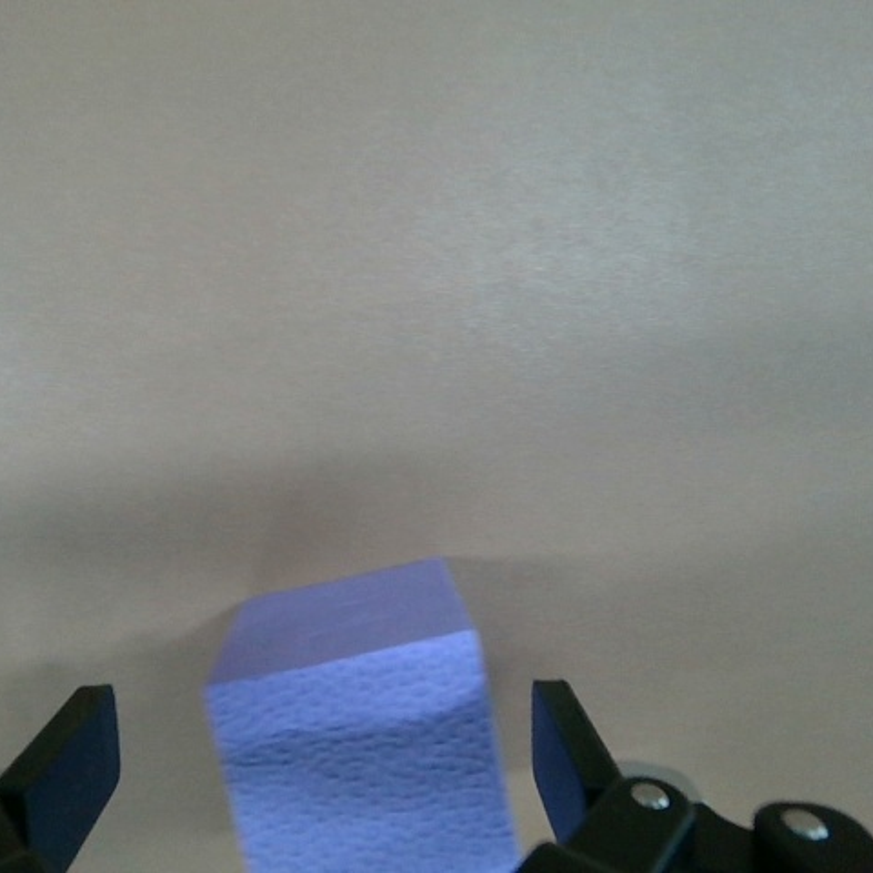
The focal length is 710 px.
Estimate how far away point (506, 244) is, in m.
0.201
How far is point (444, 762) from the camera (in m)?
0.149
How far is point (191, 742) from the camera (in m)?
0.210
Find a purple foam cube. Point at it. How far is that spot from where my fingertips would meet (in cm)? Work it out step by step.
Where the fingertips would meet: pixel (325, 695), depth ≈ 16.4 cm
Purple foam cube: pixel (350, 690), depth ≈ 14.8 cm
Forward = object depth - fingertip depth = 14.8 - 16.4 = -1.6 cm
Right of the fingertips ≈ 0.6 cm
Down from the fingertips ≈ -0.7 cm
Total distance = sqrt(forward^2 + right^2 + down^2) = sqrt((-1.6)^2 + 0.6^2 + (-0.7)^2) = 1.8 cm
